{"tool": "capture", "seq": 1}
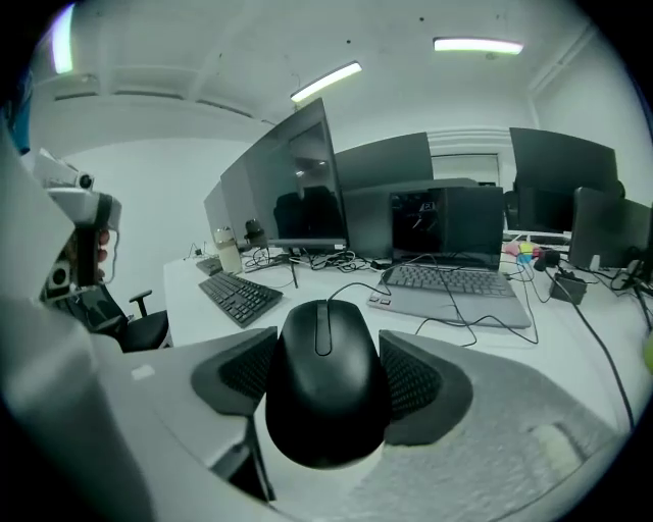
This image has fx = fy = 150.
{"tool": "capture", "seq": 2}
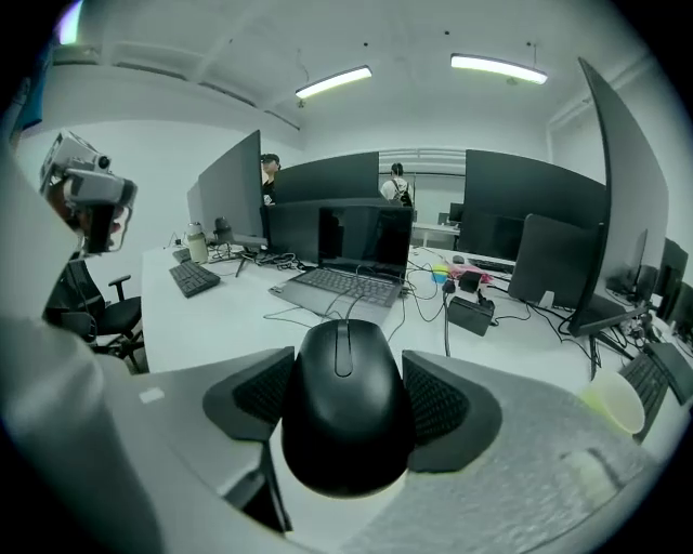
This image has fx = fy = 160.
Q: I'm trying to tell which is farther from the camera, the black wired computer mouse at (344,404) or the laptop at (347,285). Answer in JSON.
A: {"result": "laptop"}
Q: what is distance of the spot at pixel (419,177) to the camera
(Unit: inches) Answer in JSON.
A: {"result_in": 108.3}
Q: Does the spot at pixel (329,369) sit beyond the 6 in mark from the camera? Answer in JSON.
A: {"result": false}
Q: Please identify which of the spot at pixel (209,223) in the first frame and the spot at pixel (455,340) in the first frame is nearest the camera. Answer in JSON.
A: {"result": "spot at pixel (455,340) in the first frame"}
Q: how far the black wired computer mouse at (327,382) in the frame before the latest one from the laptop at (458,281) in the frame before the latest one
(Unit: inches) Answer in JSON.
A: {"result_in": 14.9}
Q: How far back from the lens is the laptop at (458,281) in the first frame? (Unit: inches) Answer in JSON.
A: {"result_in": 11.3}
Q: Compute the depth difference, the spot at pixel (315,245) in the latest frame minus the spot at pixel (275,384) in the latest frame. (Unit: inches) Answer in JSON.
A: {"result_in": 21.4}
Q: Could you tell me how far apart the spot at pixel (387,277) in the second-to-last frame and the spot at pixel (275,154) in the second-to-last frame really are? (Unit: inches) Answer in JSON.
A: {"result_in": 17.8}
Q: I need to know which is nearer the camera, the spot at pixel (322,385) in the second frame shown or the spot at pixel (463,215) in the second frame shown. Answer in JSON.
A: {"result": "spot at pixel (322,385) in the second frame shown"}
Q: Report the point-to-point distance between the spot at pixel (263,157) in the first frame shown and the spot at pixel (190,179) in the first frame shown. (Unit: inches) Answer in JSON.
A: {"result_in": 92.3}
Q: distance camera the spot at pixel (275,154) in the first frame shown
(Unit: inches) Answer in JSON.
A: {"result_in": 14.8}
